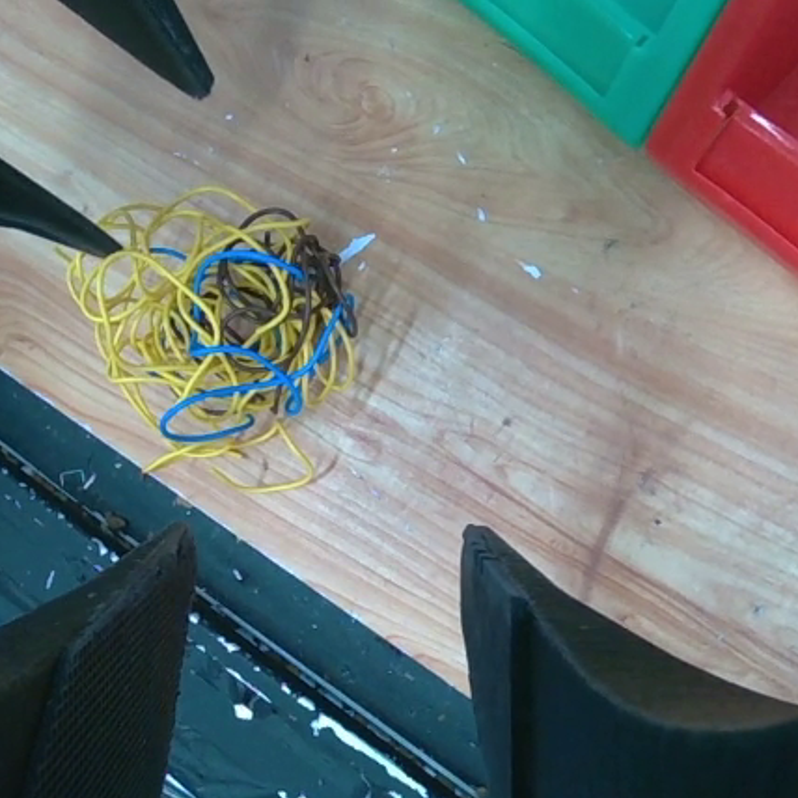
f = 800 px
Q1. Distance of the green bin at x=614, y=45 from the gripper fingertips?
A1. approx. 160 mm

